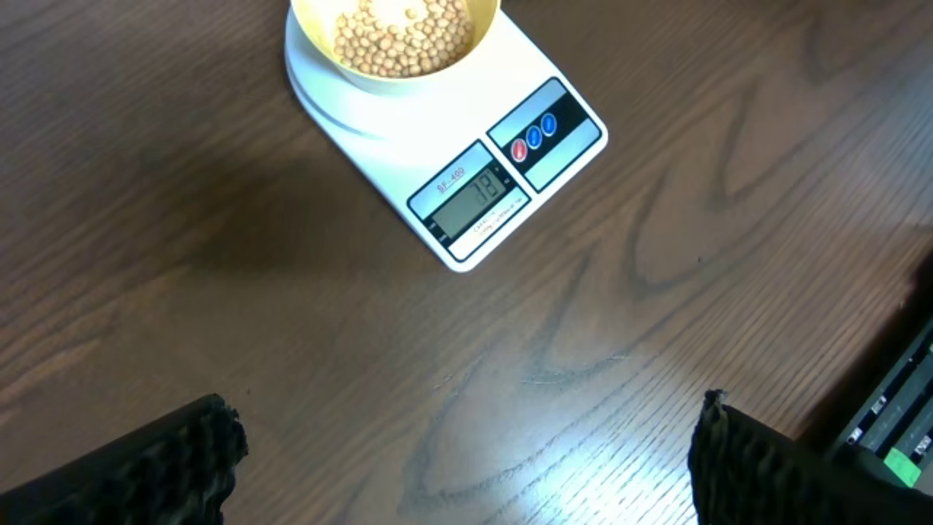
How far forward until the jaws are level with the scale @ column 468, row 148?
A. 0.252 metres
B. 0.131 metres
A

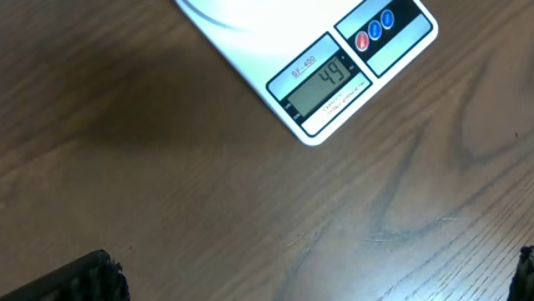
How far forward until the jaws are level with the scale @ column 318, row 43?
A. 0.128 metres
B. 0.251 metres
B

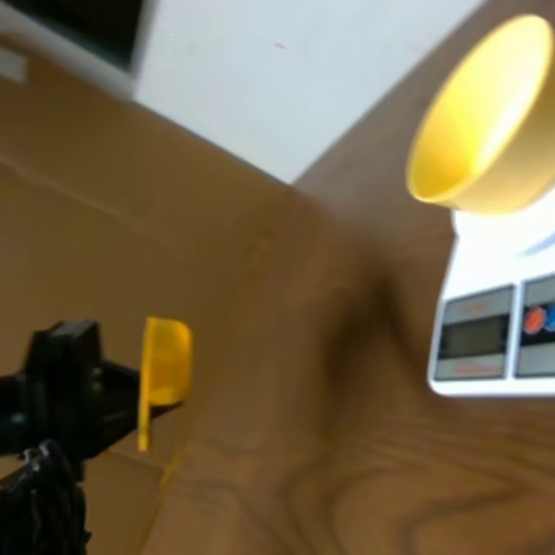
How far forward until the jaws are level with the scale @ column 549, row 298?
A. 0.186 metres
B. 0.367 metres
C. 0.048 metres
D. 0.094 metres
A

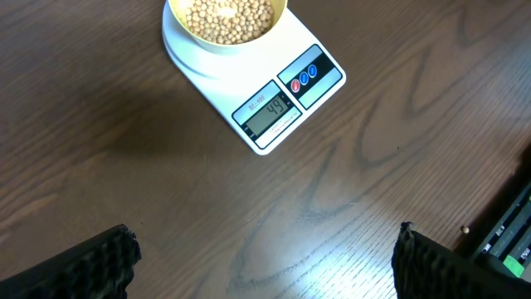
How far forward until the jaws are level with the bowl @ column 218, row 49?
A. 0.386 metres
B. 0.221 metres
B

